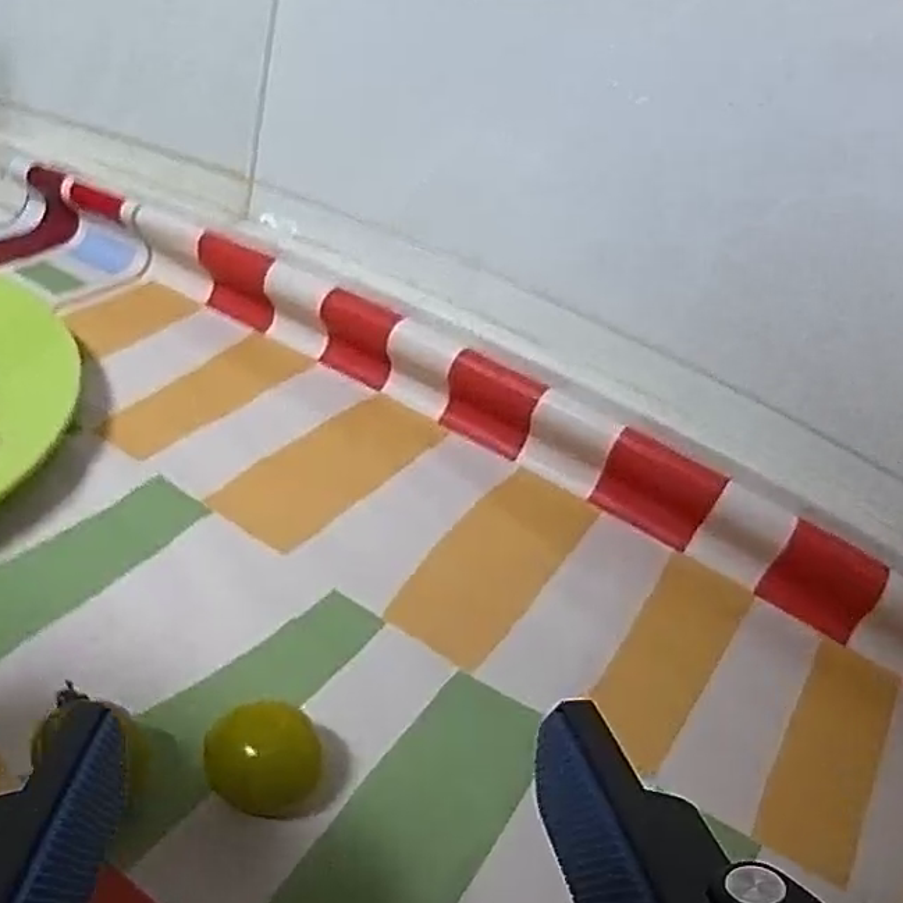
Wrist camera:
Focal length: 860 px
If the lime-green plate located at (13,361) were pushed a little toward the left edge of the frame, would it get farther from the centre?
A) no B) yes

B) yes

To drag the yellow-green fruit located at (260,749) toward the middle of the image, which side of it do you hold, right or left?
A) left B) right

B) right

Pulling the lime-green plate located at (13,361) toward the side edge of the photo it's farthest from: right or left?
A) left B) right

B) right

